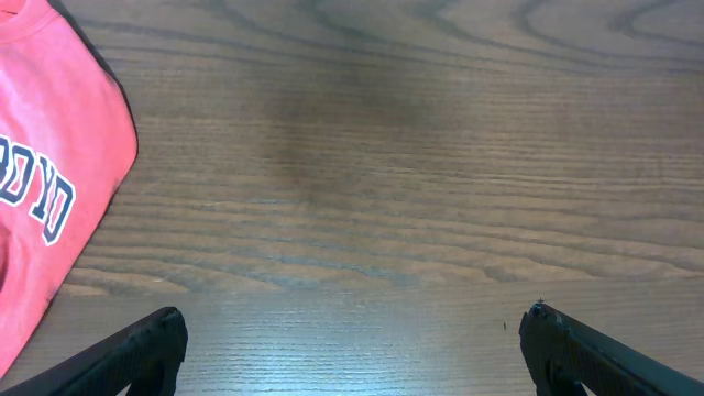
(1) Could you work out the full three-part move from my fingertips to the red T-shirt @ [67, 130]? [metres]
Solution: Estimate: 0.217 meters left, 0.001 meters up and 0.192 meters forward.
